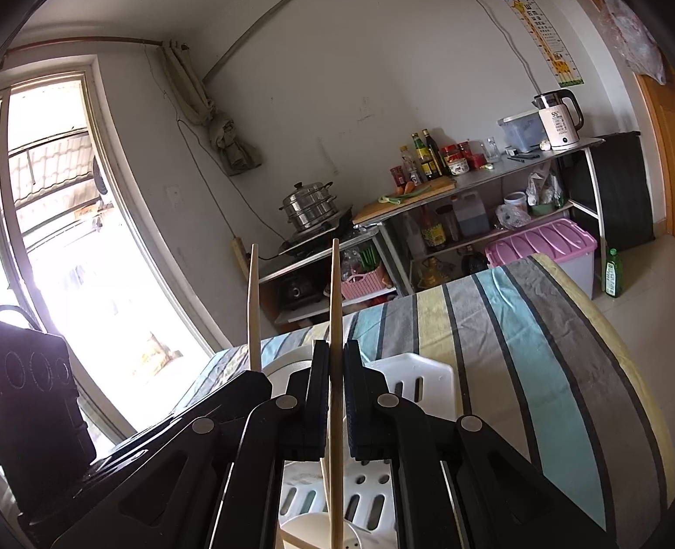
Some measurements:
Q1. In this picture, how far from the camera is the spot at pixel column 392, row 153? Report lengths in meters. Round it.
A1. About 1.31 m from the camera.

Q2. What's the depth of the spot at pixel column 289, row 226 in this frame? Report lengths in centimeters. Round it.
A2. I'd estimate 164 cm.

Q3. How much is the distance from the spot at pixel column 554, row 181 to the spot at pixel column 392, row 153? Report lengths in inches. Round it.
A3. 34 in

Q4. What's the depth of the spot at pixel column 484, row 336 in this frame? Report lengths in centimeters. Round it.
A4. The camera is 27 cm from the spot at pixel column 484, row 336.

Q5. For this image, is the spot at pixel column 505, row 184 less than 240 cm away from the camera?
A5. Yes

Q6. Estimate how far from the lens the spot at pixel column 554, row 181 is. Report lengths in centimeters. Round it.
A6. The depth is 94 cm.

